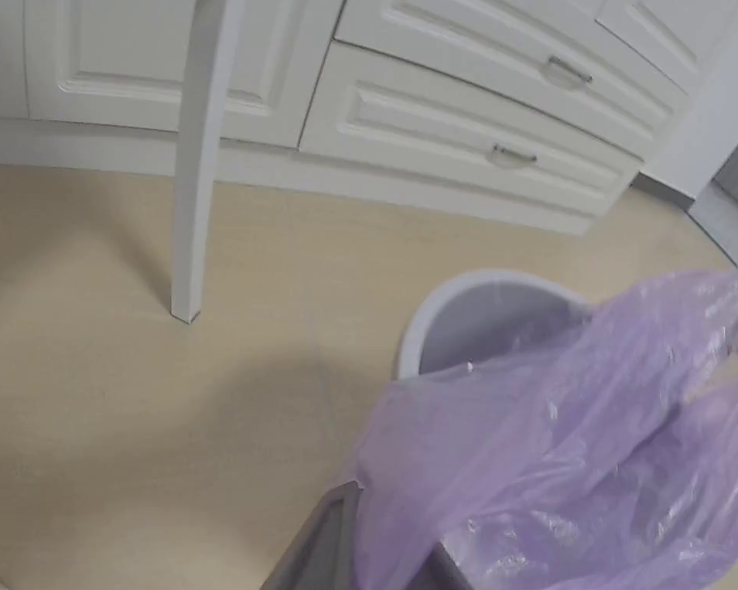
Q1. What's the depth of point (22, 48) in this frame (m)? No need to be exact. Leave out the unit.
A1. 0.35

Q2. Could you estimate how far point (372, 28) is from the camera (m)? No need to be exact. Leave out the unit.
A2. 0.48

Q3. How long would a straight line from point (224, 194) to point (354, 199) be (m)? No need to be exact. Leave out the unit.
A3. 0.23

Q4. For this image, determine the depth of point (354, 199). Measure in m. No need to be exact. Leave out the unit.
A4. 0.72

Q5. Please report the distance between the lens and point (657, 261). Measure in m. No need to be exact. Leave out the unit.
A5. 1.15

